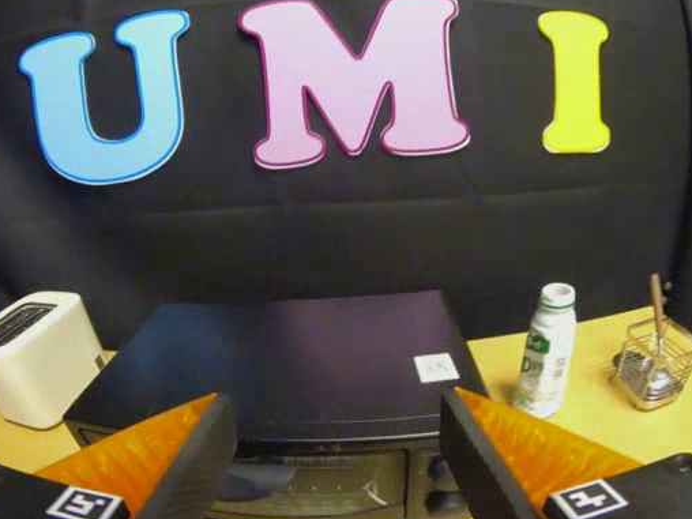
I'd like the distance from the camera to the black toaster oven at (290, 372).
34.7 cm
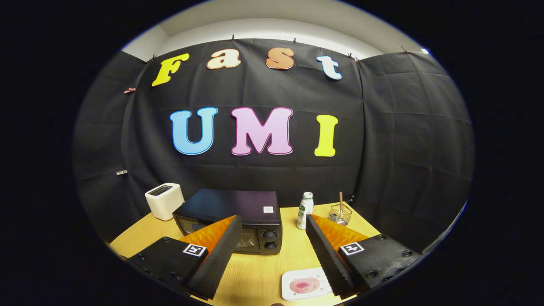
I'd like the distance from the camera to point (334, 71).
81.8 cm
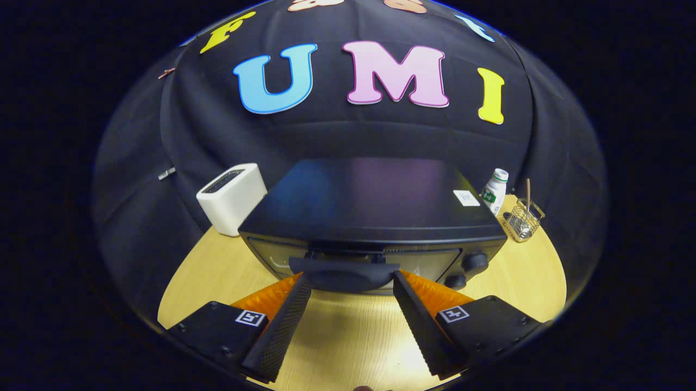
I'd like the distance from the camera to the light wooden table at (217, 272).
30.4 cm
